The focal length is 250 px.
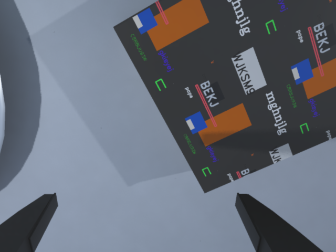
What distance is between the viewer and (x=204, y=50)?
6.07 inches

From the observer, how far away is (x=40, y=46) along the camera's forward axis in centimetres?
17.7

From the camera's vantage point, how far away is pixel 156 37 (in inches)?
5.90

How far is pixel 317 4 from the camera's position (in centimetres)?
14.9

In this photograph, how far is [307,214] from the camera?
0.25 meters

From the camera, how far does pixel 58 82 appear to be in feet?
0.61

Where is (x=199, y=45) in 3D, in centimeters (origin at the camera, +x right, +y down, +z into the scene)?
(1.9, -4.9, 15.3)

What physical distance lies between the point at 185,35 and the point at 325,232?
24.2 centimetres

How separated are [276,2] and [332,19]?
1.42 inches

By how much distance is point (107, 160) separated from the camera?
0.704 feet

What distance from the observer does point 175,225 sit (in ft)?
0.81

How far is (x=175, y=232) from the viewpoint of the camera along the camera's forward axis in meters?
0.25

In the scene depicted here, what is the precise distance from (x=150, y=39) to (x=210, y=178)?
10.8cm

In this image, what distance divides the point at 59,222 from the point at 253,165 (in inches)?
7.30

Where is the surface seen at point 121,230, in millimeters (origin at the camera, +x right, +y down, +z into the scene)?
(-46, 102, 244)

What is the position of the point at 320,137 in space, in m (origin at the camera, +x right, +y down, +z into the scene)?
(0.106, 0.008, 0.181)
